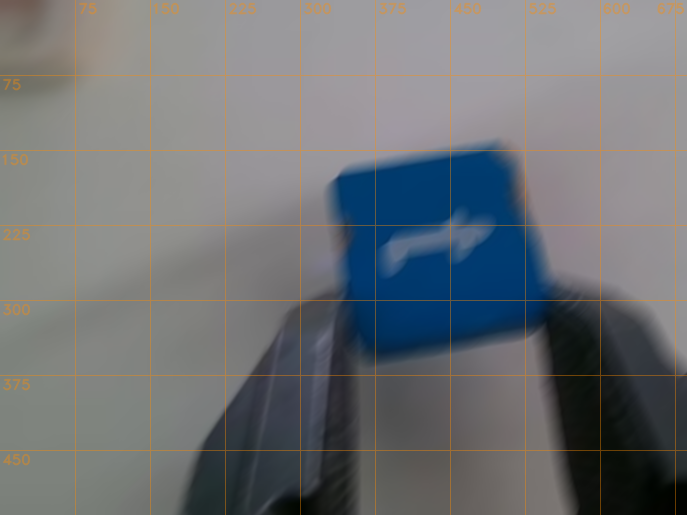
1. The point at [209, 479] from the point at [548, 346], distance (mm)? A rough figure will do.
approximately 53 mm
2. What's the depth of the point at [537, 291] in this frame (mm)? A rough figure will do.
approximately 91 mm
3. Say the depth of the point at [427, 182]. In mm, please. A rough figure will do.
approximately 102 mm
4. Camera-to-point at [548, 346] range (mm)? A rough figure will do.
approximately 91 mm
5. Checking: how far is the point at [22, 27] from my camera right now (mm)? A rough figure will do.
approximately 151 mm
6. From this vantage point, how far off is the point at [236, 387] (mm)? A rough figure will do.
approximately 108 mm
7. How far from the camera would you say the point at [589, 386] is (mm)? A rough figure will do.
approximately 71 mm
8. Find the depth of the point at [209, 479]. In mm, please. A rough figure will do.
approximately 63 mm
